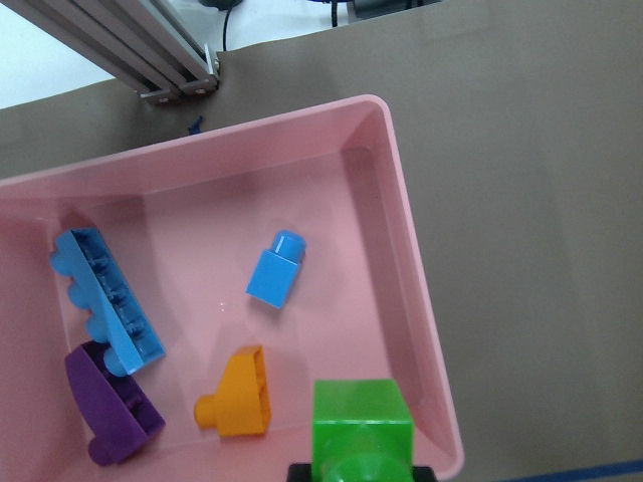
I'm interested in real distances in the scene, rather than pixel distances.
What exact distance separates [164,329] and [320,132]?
22.2 cm

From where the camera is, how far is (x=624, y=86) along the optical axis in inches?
14.66

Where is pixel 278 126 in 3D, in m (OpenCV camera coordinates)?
(-0.029, -0.075, 0.305)

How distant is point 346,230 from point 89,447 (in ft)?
0.928

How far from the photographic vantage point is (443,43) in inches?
15.24

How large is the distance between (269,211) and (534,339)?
0.244 metres

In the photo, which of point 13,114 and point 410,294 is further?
point 13,114

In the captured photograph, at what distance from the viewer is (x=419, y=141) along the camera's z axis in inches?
15.28

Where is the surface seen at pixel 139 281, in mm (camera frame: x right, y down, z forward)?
(-163, 37, 411)

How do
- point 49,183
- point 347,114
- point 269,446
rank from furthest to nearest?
point 269,446 > point 49,183 > point 347,114

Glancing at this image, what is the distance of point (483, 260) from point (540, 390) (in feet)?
0.374

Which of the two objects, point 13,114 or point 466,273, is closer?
point 466,273

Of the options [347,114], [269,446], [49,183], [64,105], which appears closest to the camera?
[347,114]

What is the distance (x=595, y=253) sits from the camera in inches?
14.71

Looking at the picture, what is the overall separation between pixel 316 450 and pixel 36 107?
42.6 centimetres

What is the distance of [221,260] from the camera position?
40.4 centimetres

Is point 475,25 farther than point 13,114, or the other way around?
point 13,114

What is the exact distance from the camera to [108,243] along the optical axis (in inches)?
16.30

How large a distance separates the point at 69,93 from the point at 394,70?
0.953ft

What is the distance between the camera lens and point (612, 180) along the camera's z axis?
373mm

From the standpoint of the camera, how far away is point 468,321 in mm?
383

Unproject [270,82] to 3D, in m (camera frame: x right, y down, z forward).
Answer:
(-0.045, -0.135, 0.400)

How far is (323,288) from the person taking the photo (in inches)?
15.52
